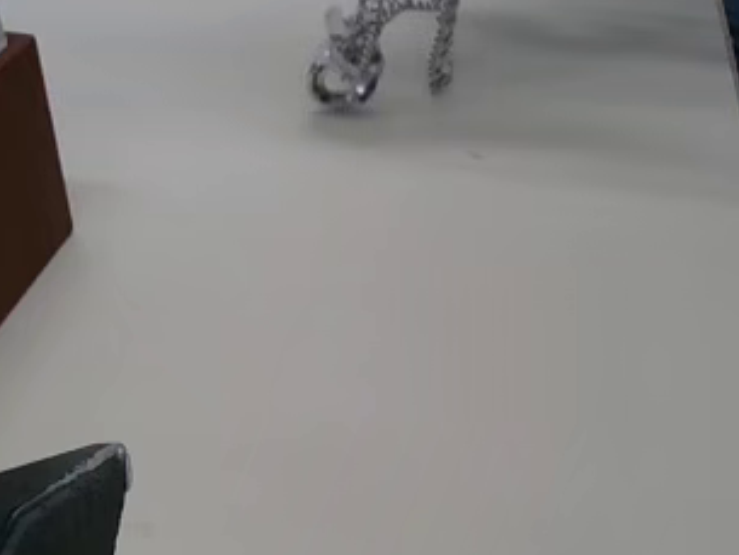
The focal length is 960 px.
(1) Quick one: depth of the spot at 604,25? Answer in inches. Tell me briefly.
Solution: 13.8 inches.
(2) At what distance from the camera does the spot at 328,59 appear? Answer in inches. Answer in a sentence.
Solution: Its depth is about 11.4 inches.
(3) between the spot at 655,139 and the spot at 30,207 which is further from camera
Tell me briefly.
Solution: The spot at 655,139.
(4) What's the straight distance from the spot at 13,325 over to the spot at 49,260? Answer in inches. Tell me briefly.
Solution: Best guess: 0.9 inches.
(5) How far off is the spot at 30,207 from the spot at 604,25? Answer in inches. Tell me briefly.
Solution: roughly 8.6 inches
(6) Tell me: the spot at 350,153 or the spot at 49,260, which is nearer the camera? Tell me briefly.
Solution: Going with the spot at 49,260.
